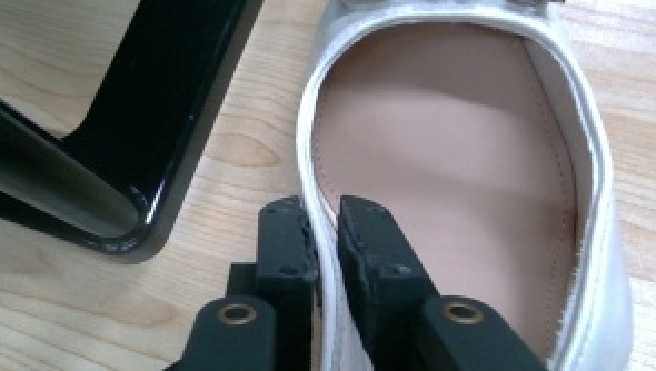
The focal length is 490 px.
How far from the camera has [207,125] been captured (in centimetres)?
16.0

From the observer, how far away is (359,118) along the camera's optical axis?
5.68 inches

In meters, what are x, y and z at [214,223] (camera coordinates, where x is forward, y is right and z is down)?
(0.152, -0.036, 0.012)

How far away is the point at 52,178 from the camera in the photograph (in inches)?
4.05

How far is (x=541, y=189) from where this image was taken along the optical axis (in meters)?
0.129

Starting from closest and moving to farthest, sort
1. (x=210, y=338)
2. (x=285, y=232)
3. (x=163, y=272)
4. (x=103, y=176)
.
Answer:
(x=210, y=338) → (x=285, y=232) → (x=103, y=176) → (x=163, y=272)

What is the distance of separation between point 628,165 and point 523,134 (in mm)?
38

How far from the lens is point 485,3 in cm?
11.0

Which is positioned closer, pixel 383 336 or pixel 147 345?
pixel 383 336

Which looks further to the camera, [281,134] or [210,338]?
[281,134]

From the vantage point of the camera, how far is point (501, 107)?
13.8cm

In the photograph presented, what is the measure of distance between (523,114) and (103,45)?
0.482 feet

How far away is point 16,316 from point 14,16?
0.394 ft

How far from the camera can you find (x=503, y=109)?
138 mm

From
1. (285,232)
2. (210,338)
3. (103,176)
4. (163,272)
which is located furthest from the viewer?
(163,272)

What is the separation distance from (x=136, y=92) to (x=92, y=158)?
0.027 m

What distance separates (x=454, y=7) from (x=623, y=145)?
0.077 metres

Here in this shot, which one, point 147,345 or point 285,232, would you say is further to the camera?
point 147,345

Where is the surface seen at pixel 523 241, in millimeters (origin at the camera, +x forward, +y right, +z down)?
(127, 49, 14)

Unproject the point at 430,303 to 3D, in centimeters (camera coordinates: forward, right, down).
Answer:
(7.4, 1.5, 1.8)

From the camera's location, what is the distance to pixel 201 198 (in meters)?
0.155

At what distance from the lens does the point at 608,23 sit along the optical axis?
165 mm
